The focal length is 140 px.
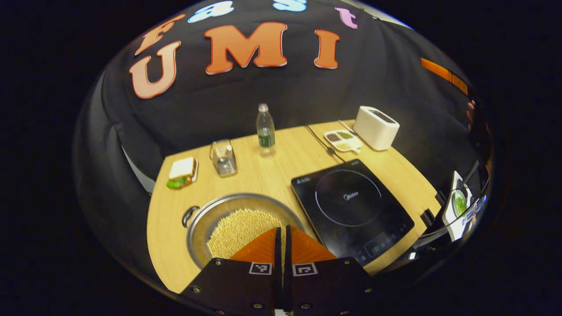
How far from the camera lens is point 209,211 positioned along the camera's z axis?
286 millimetres

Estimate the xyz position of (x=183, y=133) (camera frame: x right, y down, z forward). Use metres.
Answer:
(-0.479, -0.153, 0.564)

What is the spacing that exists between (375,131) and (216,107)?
2.337 ft

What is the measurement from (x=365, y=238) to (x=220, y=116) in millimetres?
714

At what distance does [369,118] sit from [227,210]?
67.7 cm

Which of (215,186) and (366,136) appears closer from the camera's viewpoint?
(215,186)

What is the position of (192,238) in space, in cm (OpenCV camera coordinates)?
(-19.5, 19.9, 22.1)

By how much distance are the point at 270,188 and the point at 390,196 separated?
1.142 ft

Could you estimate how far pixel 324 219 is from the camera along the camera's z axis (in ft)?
0.90

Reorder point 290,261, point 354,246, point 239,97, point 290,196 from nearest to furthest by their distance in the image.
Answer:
point 290,261 < point 354,246 < point 290,196 < point 239,97

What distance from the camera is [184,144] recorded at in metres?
0.60

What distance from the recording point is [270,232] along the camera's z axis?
0.12m

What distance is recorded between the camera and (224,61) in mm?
393

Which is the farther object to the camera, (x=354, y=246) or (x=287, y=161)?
(x=287, y=161)

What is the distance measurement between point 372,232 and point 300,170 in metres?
0.30

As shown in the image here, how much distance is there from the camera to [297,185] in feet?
1.18

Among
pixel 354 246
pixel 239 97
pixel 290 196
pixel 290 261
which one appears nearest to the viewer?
pixel 290 261

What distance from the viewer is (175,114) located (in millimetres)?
484

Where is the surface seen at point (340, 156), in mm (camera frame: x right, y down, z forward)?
(229, -17, 498)

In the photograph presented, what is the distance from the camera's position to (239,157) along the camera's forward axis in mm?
500

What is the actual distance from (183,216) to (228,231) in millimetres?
152

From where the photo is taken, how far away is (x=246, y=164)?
18.49 inches

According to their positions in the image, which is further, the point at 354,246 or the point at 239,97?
the point at 239,97
